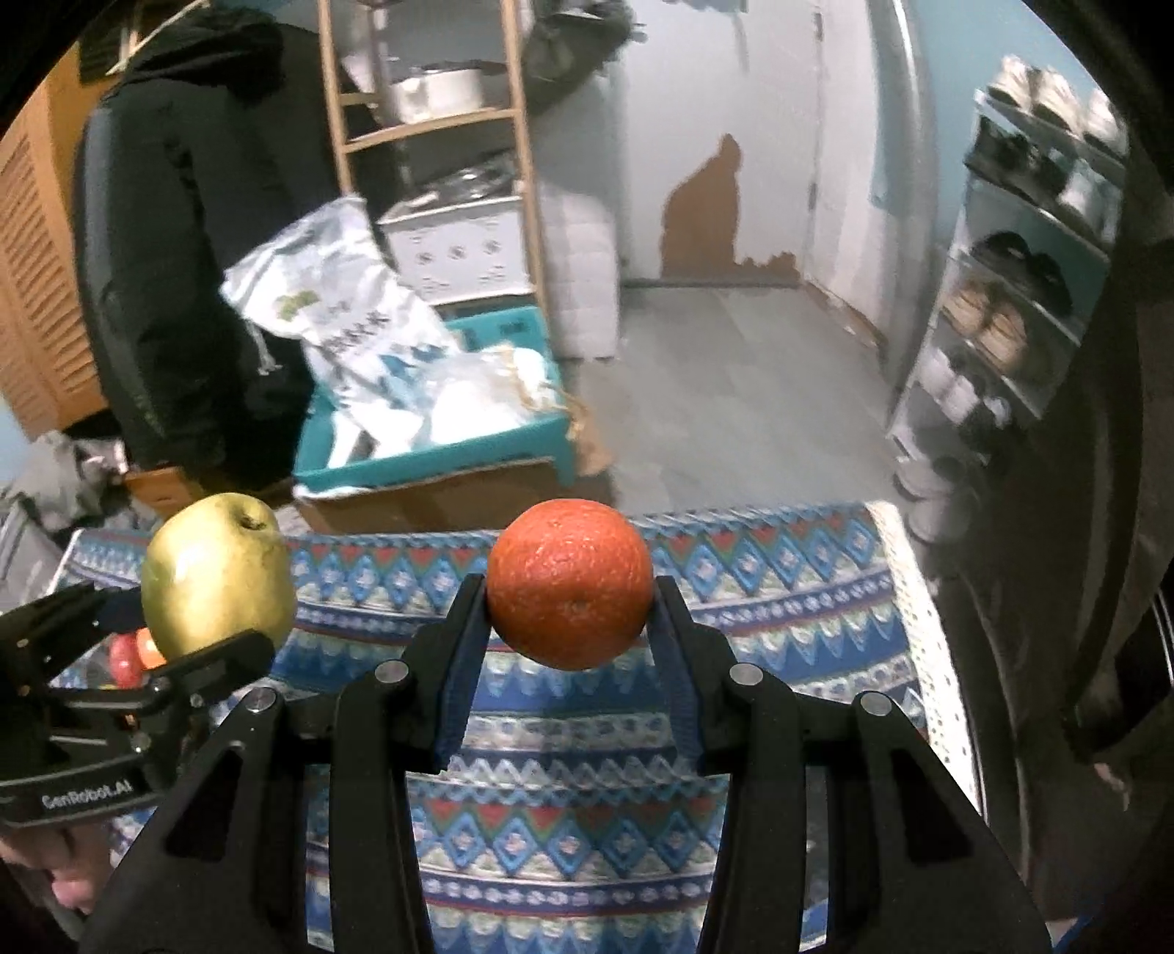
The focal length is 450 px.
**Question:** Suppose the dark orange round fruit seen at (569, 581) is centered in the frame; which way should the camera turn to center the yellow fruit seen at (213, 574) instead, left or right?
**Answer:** left

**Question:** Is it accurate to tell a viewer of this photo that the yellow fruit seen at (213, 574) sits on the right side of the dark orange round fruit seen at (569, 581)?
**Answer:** no

